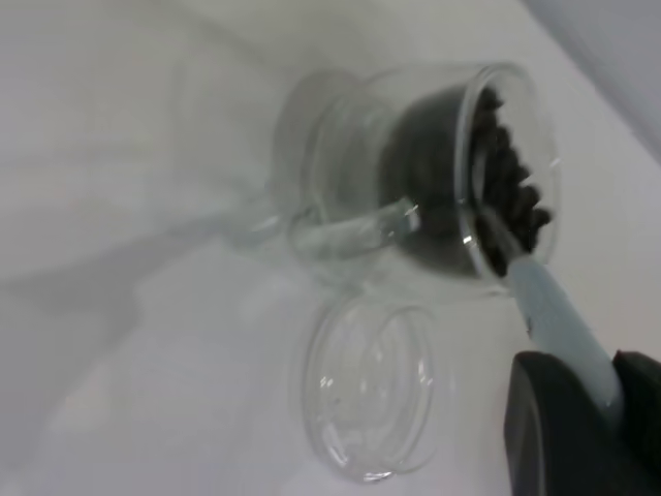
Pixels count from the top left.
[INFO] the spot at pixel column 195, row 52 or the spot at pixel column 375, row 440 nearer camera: spot at pixel column 195, row 52
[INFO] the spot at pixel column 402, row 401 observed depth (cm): 31.6
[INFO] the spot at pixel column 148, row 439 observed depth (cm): 20.8
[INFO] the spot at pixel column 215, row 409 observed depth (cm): 22.9
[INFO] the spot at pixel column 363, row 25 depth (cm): 29.5
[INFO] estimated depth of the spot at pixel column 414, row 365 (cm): 32.4
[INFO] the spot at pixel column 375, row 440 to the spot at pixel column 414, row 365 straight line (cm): 4.5
